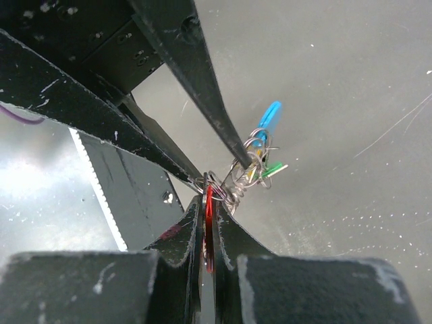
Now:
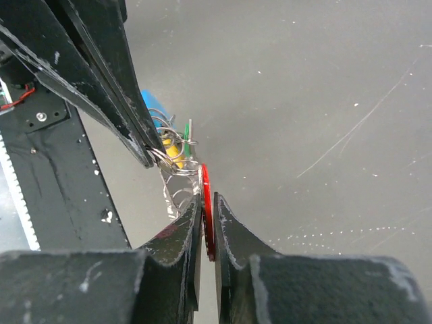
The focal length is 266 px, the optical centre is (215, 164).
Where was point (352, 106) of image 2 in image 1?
[423, 74]
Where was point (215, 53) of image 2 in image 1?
[263, 29]
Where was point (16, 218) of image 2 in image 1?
[95, 199]
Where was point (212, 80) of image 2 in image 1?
[261, 59]
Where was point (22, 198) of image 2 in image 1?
[98, 183]
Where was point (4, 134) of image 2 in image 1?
[78, 127]
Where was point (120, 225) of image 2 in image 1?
[180, 206]
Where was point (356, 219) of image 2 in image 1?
[422, 201]
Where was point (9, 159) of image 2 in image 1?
[84, 149]
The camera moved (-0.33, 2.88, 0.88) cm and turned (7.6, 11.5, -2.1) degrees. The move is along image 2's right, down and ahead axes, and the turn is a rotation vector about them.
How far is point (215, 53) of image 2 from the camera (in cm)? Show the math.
Match in image 1: (263, 29)
Lens distortion: small
Corrected for the turn = (263, 29) rotated by (-7.6, -11.5, 2.1) degrees = (212, 73)
Disparity in y = 73 − 53 = 20 px
Pixels from centre = 73 − 164 = -91 px
Depth = (focal length × move down − pixels from centre × move ahead) / disparity = (266 × 2.88 − (-91) × 0.88) / 20 = (766.08 − (-80.08)) / 20 = 846.16 / 20 = 42.3 cm
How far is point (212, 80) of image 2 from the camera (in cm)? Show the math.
Match in image 1: (261, 59)
Lens distortion: small
Corrected for the turn = (261, 59) rotated by (-7.6, -11.5, 2.1) degrees = (209, 100)
Disparity in y = 100 − 80 = 20 px
Pixels from centre = 100 − 164 = -64 px
Depth = (focal length × move down − pixels from centre × move ahead) / disparity = (266 × 2.88 − (-64) × 0.88) / 20 = (766.08 − (-56.32)) / 20 = 822.4 / 20 = 41.1 cm
